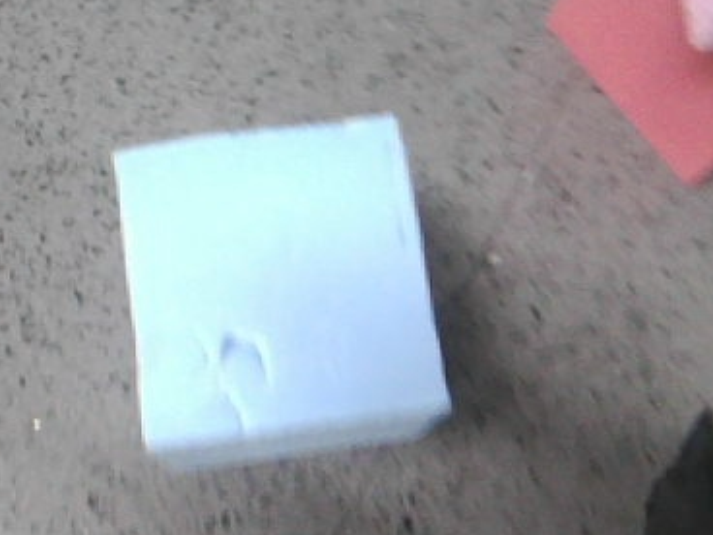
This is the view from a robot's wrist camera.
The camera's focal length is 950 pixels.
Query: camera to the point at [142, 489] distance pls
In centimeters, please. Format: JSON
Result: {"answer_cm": 23.2}
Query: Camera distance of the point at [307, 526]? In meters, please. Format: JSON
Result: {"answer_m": 0.234}
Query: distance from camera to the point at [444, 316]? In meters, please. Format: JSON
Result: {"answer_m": 0.252}
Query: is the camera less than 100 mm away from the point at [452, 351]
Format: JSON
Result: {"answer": false}
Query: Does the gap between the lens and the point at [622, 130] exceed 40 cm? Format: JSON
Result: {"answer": false}
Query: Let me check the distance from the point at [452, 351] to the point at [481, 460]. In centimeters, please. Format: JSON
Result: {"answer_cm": 2.9}
